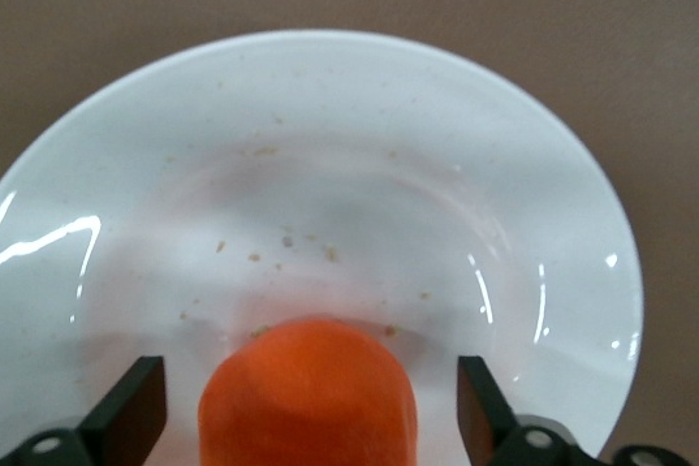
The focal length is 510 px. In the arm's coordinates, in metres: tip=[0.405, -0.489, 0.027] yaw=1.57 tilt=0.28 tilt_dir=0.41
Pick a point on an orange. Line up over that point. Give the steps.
Orange: pixel (309, 406)
Going straight down, the gripper lands at: (312, 368)
Gap right in the image ≈ -0.002 m
Gap up in the image ≈ 0.007 m, after correcting for the viewing angle (in raw pixels, the point is below the landing spot)
Image right, in the arm's axes = (cos(yaw), sin(yaw)) = (cos(1.57), sin(1.57)) = (0.001, 1.000)
Image up, in the arm's axes = (-sin(yaw), cos(yaw)) = (-1.000, 0.001)
Move = gap right × image right + gap up × image up = -0.002 × (0.001, 1.000) + 0.007 × (-1.000, 0.001) = (-0.007, -0.002) m
Target = tip + move = (0.405, -0.489) + (-0.007, -0.002) = (0.398, -0.491) m
Distance to move = √((-0.007)² + (-0.002)²) = 0.007 m
Lined up to begin with (within 0.02 m)? 0.007 < 0.02, so yes
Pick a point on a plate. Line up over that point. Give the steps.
Plate: pixel (314, 120)
Going straight down, the gripper lands at: (312, 368)
Gap right in the image ≈ 0.005 m
Gap up in the image ≈ 0.077 m
Image right, in the arm's axes = (cos(yaw), sin(yaw)) = (cos(1.57), sin(1.57)) = (0.001, 1.000)
Image up, in the arm's axes = (-sin(yaw), cos(yaw)) = (-1.000, 0.001)
Move = gap right × image right + gap up × image up = 0.005 × (0.001, 1.000) + 0.077 × (-1.000, 0.001) = (-0.077, 0.005) m
Target = tip + move = (0.405, -0.489) + (-0.077, 0.005) = (0.328, -0.484) m
Distance to move = √((-0.077)² + 0.005²) = 0.077 m
Lined up to begin with (within 0.02 m)? 0.077 ≥ 0.02, so no
